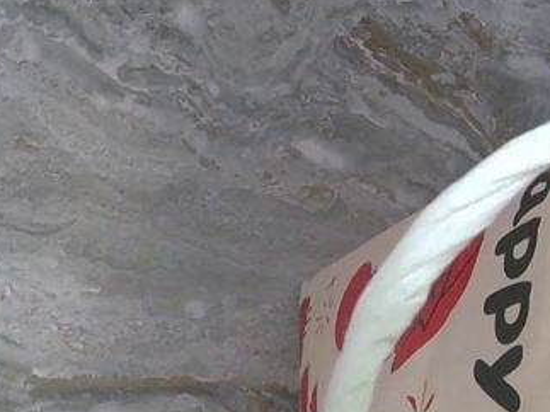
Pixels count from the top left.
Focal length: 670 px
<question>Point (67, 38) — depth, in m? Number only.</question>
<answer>0.392</answer>
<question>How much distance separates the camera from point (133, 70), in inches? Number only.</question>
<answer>15.4</answer>
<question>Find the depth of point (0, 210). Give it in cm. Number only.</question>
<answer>35.9</answer>
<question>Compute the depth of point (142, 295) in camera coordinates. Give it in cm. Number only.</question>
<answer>35.5</answer>
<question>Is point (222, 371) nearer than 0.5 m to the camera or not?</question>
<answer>yes</answer>
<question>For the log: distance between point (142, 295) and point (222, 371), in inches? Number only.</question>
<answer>2.3</answer>
